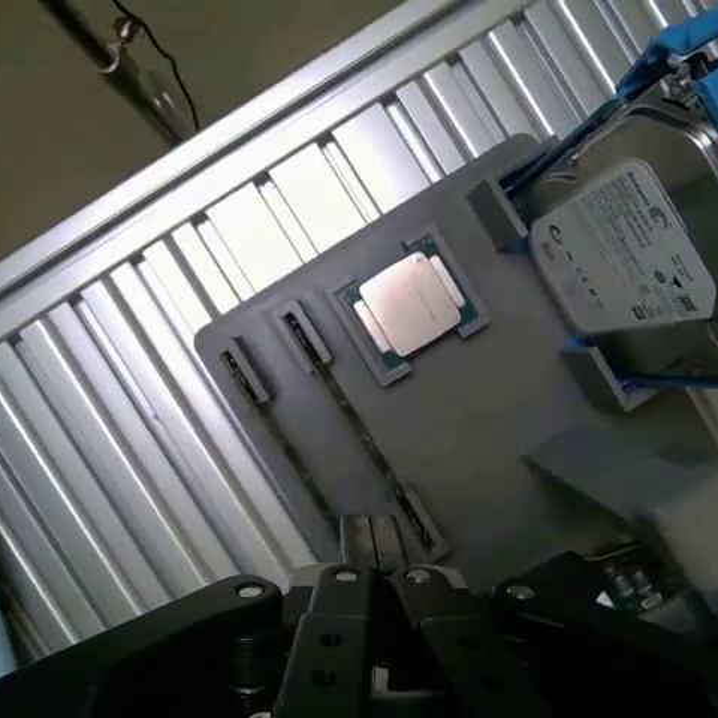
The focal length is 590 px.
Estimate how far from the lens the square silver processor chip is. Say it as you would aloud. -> Twenty-nine centimetres.
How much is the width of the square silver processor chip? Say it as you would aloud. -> Five centimetres.
